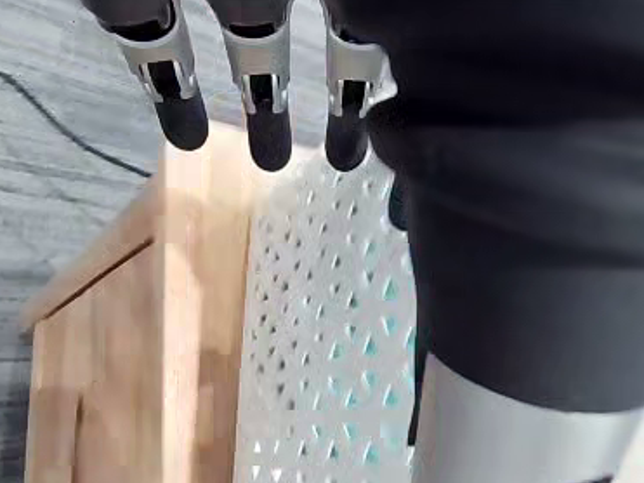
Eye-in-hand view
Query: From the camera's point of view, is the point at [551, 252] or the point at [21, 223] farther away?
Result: point at [21, 223]
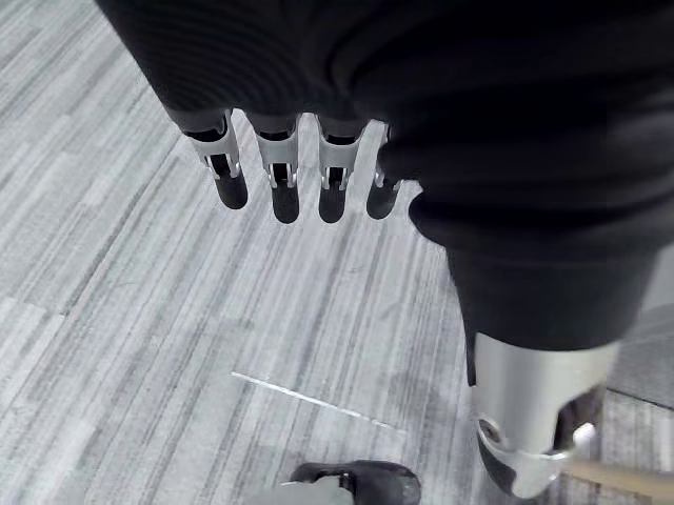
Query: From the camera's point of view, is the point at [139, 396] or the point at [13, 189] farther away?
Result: point at [13, 189]
